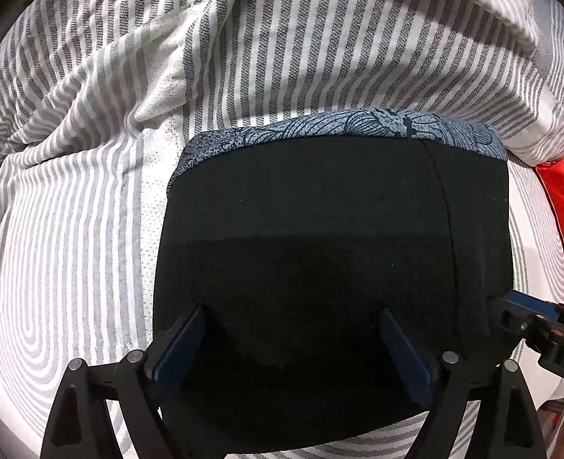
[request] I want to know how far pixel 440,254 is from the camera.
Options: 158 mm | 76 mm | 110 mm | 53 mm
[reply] 110 mm
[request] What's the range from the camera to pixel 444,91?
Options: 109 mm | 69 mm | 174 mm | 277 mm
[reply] 174 mm
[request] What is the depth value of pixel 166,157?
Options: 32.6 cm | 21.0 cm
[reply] 21.0 cm
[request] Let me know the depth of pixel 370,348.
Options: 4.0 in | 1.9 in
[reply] 4.0 in
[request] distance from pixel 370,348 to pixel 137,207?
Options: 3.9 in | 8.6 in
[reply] 8.6 in
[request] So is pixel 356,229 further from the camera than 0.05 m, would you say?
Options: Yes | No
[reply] Yes
